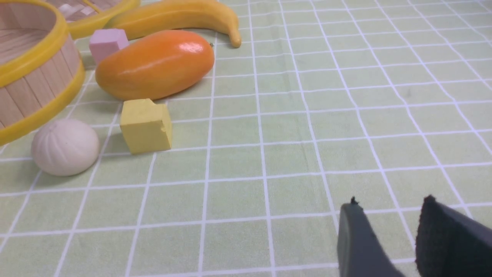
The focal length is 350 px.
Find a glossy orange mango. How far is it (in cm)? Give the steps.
Pixel: (163, 64)
Edge pixels: (101, 88), (210, 45)
Apparent span = √((210 − 101)² + (88 − 45)²) = 117 px
Real span ≈ 12.1 cm
Distance = focal length × real span ÷ apparent span = 350 × 12.1 ÷ 117 = 36.2 cm
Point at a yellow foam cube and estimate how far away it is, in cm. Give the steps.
Pixel: (146, 126)
Edge pixels: (142, 99), (149, 151)
Apparent span = √((149 − 142)² + (151 − 99)²) = 52 px
Real span ≈ 4.7 cm
Distance = focal length × real span ÷ apparent span = 350 × 4.7 ÷ 52 = 31.6 cm
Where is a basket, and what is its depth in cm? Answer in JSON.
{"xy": [41, 67], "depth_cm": 33.7}
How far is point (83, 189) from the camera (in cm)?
28.8
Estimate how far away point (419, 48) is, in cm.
41.7
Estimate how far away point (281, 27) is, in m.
0.483
